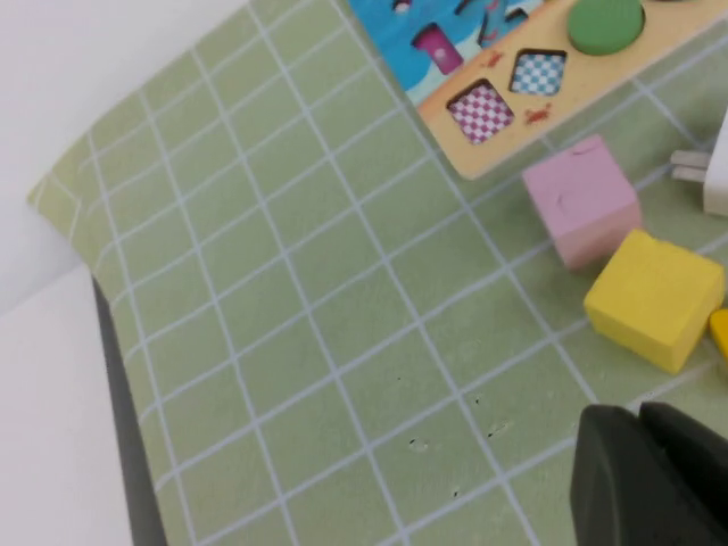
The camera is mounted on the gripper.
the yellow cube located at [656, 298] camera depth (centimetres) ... 26
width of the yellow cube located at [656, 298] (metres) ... 0.04
